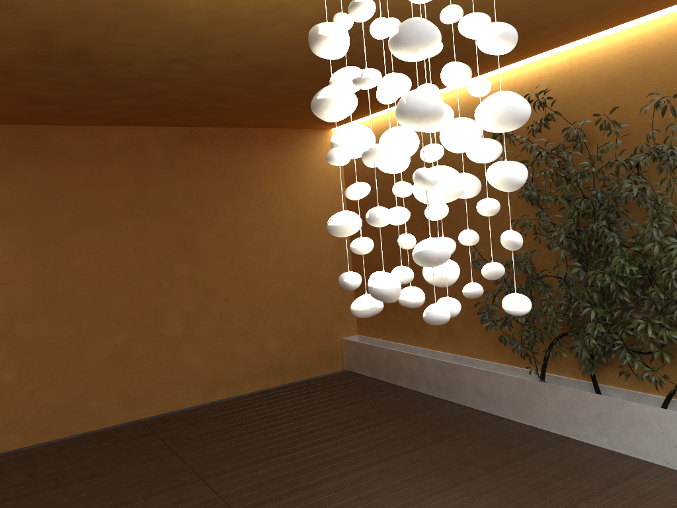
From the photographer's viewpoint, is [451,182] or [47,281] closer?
[451,182]

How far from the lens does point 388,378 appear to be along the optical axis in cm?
655

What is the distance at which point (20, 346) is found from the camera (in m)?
5.47

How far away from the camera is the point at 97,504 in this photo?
4.10m

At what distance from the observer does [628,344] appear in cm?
433

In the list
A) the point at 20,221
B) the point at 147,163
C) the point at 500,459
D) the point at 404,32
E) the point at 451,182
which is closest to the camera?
the point at 404,32

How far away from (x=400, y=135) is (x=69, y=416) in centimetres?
498

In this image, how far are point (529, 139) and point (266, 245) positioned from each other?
3.20m

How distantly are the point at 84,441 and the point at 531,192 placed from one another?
4.54 meters

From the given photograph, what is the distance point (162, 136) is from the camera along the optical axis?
20.2 feet

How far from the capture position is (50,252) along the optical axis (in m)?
5.61

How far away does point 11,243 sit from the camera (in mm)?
5434

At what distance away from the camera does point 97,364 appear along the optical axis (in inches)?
229

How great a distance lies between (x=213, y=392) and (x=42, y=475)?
2018 millimetres

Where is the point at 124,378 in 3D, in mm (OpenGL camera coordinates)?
(-2173, -1260, -5957)

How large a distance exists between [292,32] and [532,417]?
11.6 feet

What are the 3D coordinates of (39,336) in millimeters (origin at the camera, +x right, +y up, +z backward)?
(-2828, -780, -5554)

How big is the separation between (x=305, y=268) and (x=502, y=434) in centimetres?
316

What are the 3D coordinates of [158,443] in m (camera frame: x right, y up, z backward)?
(-1.61, -1.69, -5.23)

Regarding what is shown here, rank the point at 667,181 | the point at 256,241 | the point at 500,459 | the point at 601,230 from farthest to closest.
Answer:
the point at 256,241
the point at 500,459
the point at 601,230
the point at 667,181

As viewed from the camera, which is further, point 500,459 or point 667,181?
point 500,459

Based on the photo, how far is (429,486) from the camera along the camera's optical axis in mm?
3929

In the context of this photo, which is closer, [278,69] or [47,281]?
[278,69]
